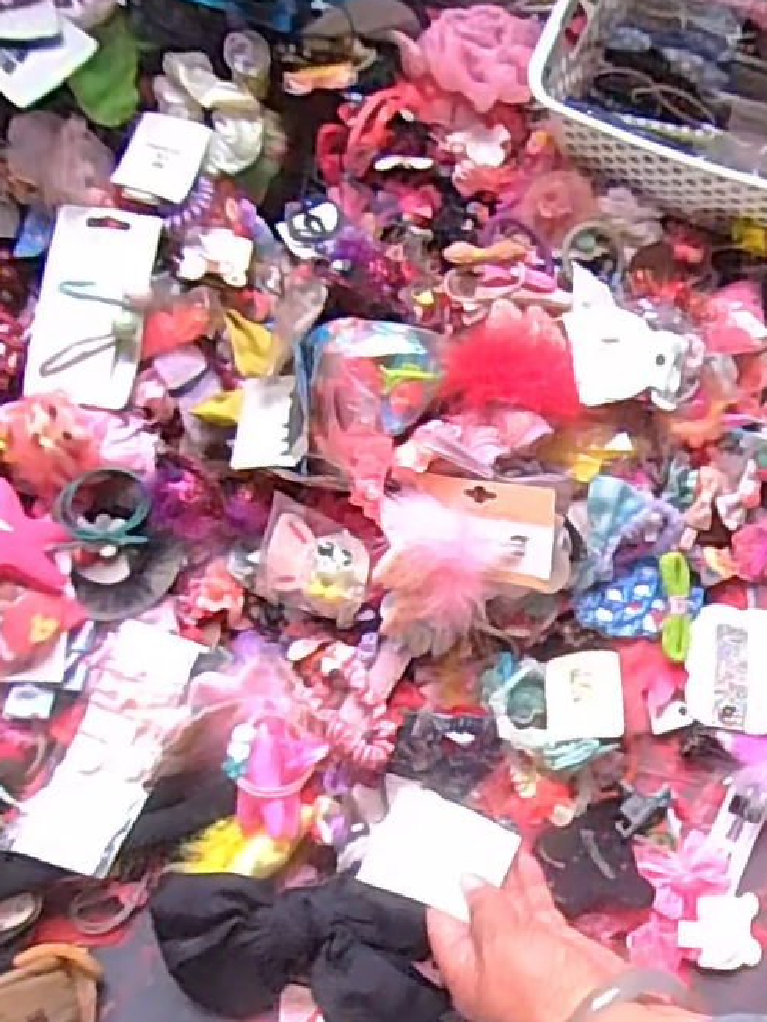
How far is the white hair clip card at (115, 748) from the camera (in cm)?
55.6
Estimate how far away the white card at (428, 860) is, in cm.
50.5
